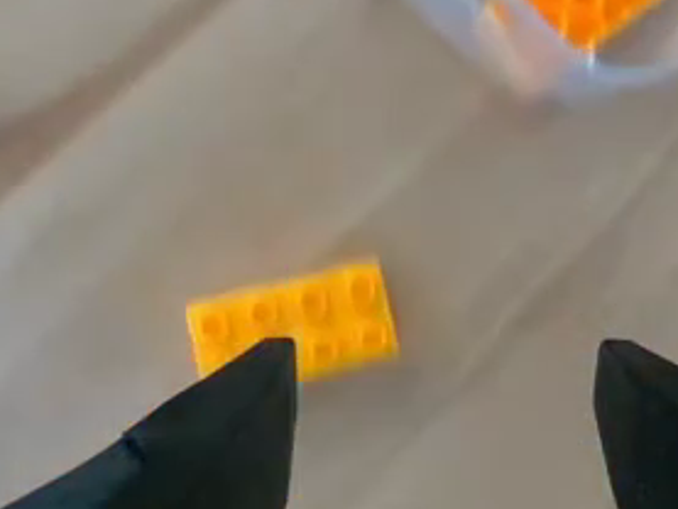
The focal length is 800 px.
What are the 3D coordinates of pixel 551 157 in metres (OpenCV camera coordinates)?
(0.077, -0.035, 0.283)

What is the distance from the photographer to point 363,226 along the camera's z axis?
0.28m

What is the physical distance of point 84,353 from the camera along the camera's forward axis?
0.28m

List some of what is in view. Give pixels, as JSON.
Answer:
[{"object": "yellow block", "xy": [292, 324]}]

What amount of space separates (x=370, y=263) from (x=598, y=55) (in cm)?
11.6

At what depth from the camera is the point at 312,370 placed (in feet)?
0.85

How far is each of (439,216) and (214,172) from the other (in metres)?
0.08

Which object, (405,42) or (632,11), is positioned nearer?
(632,11)

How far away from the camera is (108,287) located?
27.6 cm

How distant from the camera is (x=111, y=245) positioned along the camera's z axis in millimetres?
276

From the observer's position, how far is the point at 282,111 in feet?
0.92

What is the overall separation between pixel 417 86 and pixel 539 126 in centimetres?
4.7

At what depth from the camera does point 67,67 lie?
27.8 cm

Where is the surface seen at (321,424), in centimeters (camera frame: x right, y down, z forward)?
(-0.5, 5.9, 27.7)

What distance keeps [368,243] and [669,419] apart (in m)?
0.20

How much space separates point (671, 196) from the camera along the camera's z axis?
0.28 m
